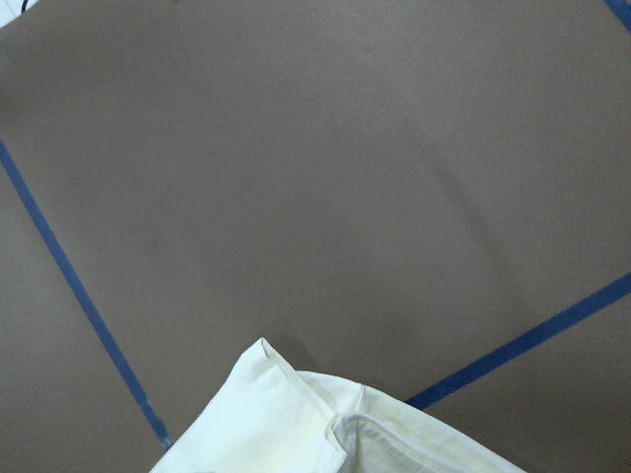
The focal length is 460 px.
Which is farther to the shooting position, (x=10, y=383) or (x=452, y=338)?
(x=10, y=383)

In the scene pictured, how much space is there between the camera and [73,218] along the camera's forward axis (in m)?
0.34

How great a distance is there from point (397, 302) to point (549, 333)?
0.09 m

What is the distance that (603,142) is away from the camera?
0.856 ft

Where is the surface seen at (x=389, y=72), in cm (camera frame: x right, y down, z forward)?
(4.7, -10.3, 29.0)

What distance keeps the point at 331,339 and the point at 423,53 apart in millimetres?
191

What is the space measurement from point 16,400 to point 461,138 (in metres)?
0.38

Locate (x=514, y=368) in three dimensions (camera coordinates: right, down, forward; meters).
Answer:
(0.118, 0.080, 0.272)

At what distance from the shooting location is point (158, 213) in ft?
1.08

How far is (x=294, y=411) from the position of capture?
0.30 meters

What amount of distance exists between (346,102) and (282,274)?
0.396ft

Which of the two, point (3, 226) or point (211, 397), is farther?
point (3, 226)

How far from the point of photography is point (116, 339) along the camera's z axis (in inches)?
13.24

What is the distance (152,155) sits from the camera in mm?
330

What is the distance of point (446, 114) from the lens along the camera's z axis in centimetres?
28.2

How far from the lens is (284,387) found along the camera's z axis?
0.30 m

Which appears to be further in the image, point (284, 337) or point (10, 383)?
point (10, 383)

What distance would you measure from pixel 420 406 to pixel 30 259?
309 mm

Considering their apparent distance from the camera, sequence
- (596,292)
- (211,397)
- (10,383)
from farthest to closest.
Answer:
1. (10,383)
2. (211,397)
3. (596,292)

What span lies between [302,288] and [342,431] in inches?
3.64

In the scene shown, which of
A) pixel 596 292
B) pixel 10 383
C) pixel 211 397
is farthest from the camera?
pixel 10 383

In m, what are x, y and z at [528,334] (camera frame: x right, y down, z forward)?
(0.126, 0.059, 0.270)

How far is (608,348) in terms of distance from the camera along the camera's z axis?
0.853 feet
